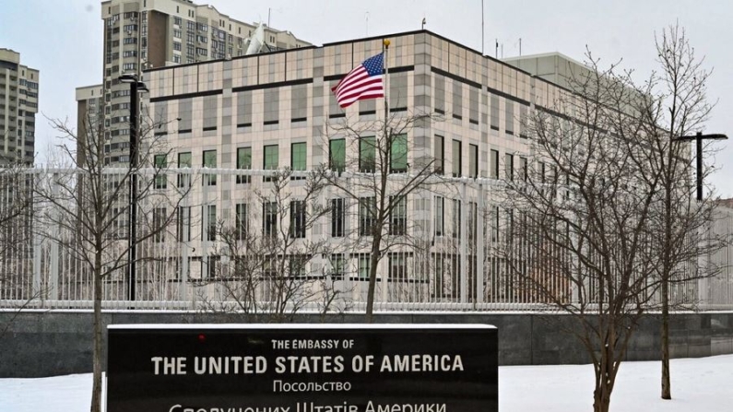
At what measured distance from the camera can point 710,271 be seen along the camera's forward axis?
21406 millimetres

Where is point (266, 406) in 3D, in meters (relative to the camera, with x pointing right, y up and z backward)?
(-0.75, -1.50, -7.28)

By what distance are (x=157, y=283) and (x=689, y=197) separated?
8.98 m

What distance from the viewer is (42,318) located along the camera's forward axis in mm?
16062

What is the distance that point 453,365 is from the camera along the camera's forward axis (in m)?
7.61

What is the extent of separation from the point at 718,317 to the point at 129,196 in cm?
1470

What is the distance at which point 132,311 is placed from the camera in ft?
53.6

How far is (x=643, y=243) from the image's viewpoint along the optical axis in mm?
12898

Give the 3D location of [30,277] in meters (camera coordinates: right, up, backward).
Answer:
(-5.70, -1.22, -16.48)

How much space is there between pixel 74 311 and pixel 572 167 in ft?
28.5

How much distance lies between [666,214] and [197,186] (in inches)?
314

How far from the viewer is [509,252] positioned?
1823 cm

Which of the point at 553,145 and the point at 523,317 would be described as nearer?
the point at 553,145

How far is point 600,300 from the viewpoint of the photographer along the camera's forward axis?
38.3ft

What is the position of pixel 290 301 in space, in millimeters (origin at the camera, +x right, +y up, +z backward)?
(-1298, -1647, -16672)

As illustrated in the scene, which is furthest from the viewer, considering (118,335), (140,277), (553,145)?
(140,277)

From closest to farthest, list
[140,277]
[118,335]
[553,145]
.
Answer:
[118,335] < [553,145] < [140,277]

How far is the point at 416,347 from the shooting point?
7.54m

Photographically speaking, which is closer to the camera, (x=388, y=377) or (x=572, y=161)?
(x=388, y=377)

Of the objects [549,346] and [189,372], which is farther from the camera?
[549,346]

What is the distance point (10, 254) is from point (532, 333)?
963cm

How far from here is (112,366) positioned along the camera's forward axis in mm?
7094

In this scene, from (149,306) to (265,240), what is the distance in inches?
105
